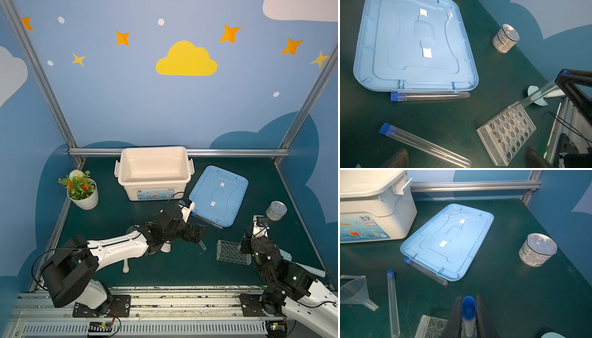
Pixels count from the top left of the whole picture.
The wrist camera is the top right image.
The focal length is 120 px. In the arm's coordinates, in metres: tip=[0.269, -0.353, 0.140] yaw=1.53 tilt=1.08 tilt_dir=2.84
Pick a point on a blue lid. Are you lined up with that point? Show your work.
Blue lid: pixel (413, 33)
Where the gripper would land if lowered straight down: (430, 159)
Error right in the picture ≈ -0.081 m
Error up in the picture ≈ 0.245 m
Picture right, in the arm's axes = (cos(yaw), sin(yaw)) = (cos(1.53), sin(1.53)) = (0.041, 0.999)
Picture up, in the arm's axes = (-sin(yaw), cos(yaw)) = (-0.999, 0.041)
Move = error right × picture right + error up × picture up = -0.081 × (0.041, 0.999) + 0.245 × (-0.999, 0.041) = (-0.248, -0.071) m
Goal = tip + move = (0.269, -0.353) + (-0.248, -0.071) = (0.021, -0.424) m
Distance to move = √((-0.248)² + (-0.071)²) = 0.258 m
Lined up (within 0.02 m)? 0.258 ≥ 0.02, so no
